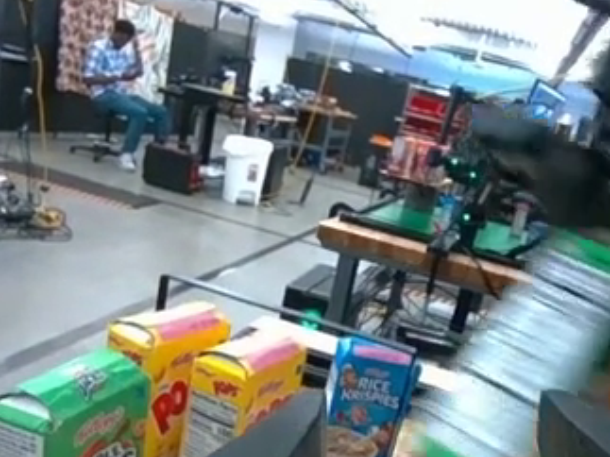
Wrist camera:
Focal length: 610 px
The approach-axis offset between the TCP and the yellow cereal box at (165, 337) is 0.261 m.
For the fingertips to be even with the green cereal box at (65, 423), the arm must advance 0.154 m.
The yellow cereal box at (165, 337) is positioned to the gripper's left.
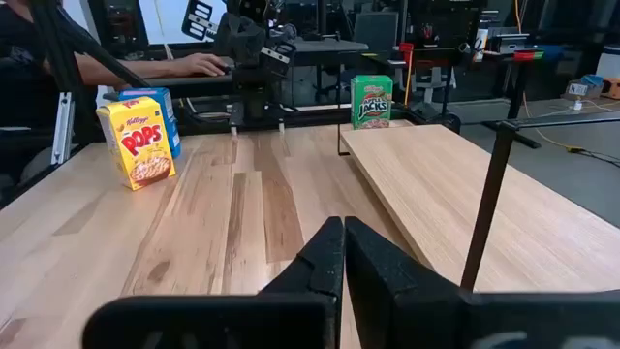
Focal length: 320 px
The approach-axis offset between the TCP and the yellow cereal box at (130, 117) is 0.350 m.
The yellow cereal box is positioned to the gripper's left.
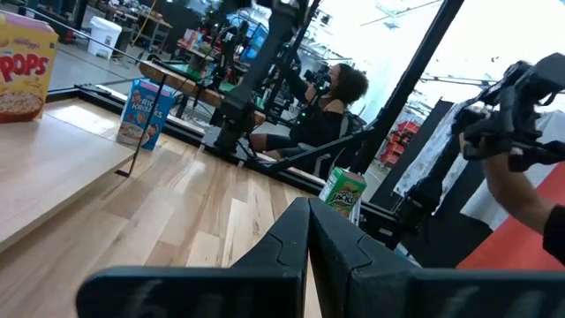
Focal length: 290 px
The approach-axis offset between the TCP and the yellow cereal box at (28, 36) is 0.276 m.
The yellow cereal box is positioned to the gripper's left.
